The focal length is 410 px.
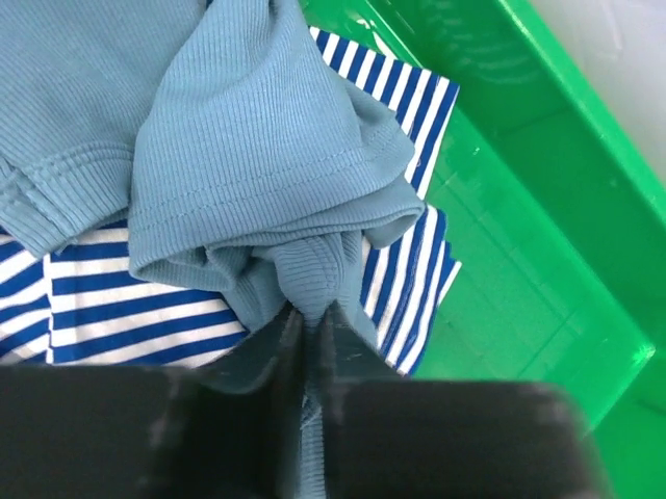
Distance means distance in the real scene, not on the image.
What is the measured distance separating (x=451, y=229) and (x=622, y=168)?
0.252 ft

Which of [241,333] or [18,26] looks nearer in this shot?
[18,26]

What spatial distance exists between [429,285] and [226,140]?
4.84 inches

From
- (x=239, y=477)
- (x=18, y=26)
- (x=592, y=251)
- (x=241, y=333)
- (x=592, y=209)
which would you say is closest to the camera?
(x=239, y=477)

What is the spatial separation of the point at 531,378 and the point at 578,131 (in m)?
0.134

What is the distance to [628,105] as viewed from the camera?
23.2 centimetres

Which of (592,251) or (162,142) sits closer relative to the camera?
(162,142)

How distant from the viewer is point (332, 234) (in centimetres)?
13.2

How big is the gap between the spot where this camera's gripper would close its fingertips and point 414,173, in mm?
88

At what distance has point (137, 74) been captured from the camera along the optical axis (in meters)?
0.122

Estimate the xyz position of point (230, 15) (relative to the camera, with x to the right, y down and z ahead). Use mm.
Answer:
(-31, -74, 126)

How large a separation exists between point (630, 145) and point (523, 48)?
2.39 inches

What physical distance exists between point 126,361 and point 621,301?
25.4 centimetres

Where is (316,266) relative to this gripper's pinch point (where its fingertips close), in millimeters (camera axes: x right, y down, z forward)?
(1, -13, -21)

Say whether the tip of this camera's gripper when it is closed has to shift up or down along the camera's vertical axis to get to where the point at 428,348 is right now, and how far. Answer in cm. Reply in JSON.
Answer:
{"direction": "down", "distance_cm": 3.3}

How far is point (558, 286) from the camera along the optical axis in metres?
0.226

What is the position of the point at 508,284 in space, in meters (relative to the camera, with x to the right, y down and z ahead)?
(0.096, 0.017, 0.220)

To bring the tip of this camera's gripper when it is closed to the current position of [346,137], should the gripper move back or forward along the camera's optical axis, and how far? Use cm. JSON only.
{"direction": "back", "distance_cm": 2.2}

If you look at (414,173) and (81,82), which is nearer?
(81,82)

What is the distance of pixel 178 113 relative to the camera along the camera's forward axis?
0.116m

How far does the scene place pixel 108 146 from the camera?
0.112 m

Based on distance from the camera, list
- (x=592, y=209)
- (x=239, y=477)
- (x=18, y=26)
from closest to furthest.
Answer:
(x=239, y=477)
(x=18, y=26)
(x=592, y=209)

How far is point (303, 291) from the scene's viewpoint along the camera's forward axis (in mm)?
129

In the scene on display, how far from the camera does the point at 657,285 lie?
199mm

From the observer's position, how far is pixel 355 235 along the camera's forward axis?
0.463 feet

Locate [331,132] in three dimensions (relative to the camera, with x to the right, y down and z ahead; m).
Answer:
(0.000, -0.037, 0.126)

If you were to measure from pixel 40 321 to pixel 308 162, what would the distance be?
0.319ft
